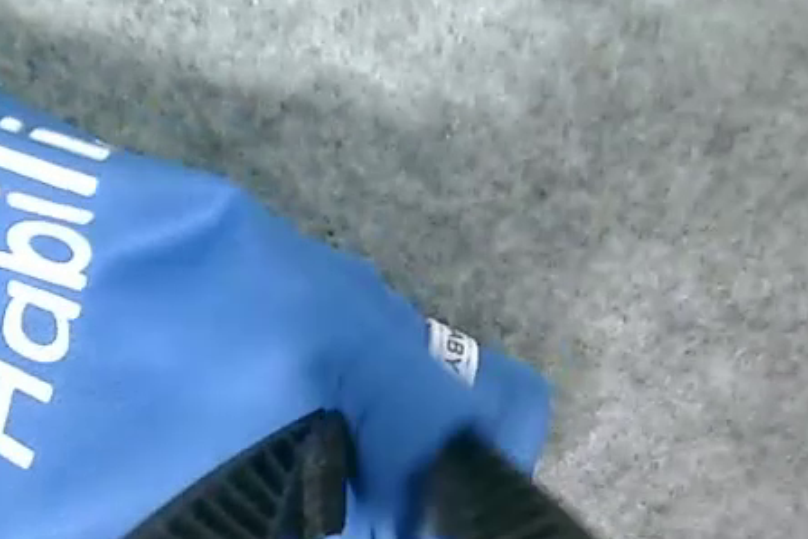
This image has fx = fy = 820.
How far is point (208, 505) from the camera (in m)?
0.11
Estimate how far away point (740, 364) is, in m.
0.18
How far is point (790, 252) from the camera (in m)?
0.17
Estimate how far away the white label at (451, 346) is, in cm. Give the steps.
Real size ≈ 1.1 cm
Endpoints: (429, 329), (478, 367)
Size in pixels = sqrt((478 - 429)^2 + (367 - 329)^2) = 62 px
Depth = focal length * real size / size in pixels = 820 * 1.1 / 62 = 14.5 cm
